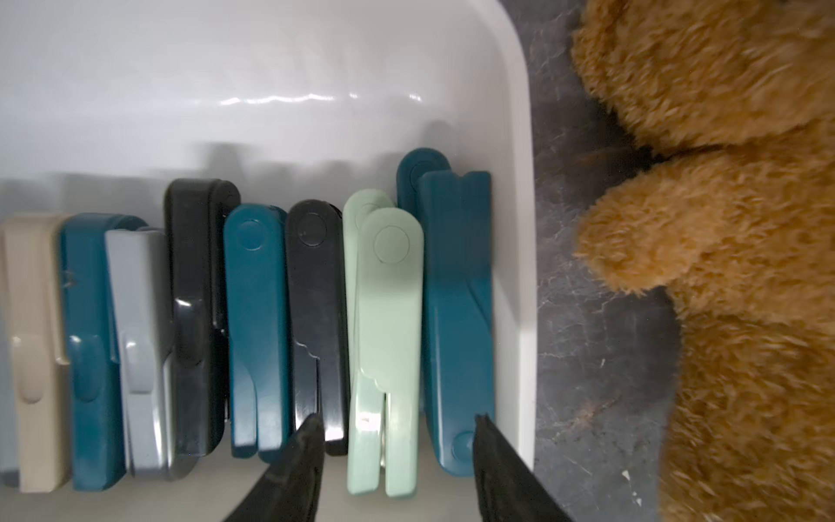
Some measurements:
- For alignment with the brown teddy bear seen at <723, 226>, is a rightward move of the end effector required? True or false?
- True.
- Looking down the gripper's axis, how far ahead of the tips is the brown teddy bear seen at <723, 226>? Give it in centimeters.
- 6.9 centimeters.
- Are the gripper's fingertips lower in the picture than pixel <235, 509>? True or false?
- False.
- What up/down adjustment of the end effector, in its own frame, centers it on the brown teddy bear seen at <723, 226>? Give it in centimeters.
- Up: 4.0 centimeters.
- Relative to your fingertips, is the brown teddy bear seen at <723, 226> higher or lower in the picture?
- Higher.
